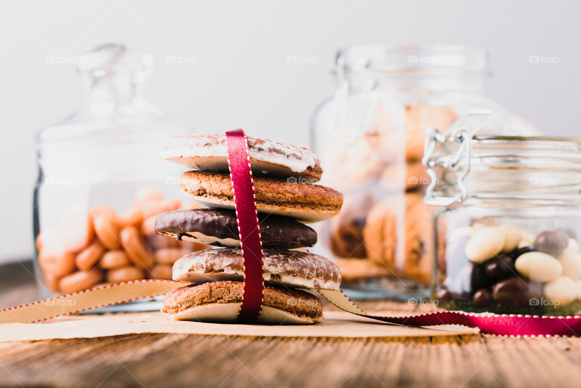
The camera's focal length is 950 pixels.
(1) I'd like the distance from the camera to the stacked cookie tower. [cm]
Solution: I'd say 45.0 cm.
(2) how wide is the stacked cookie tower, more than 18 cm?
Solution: No.
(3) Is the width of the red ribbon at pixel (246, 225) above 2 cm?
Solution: No.
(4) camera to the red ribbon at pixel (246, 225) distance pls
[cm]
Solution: Close to 43.2 cm.
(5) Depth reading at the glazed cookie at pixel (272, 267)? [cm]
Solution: Estimated at 44.2 cm.
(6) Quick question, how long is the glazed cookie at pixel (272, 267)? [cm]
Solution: I'd put the glazed cookie at pixel (272, 267) at 7.8 cm.
